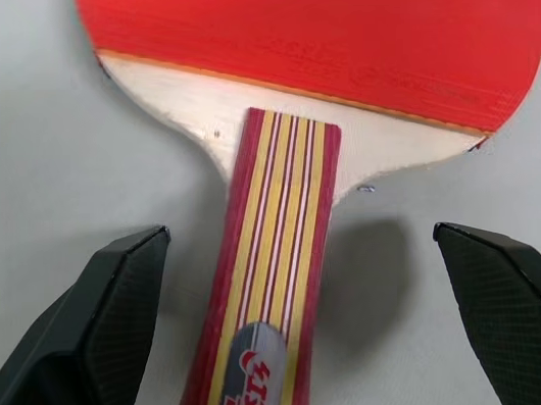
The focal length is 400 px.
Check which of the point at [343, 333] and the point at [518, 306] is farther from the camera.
point at [343, 333]
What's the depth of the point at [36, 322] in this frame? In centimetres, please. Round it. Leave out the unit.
6
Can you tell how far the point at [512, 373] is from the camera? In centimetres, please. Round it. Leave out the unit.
7
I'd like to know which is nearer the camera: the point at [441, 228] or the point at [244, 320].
point at [244, 320]
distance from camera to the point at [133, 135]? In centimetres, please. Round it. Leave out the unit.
12
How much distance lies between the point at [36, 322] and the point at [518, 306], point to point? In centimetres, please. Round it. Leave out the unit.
8
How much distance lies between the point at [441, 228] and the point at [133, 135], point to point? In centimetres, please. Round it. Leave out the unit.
9
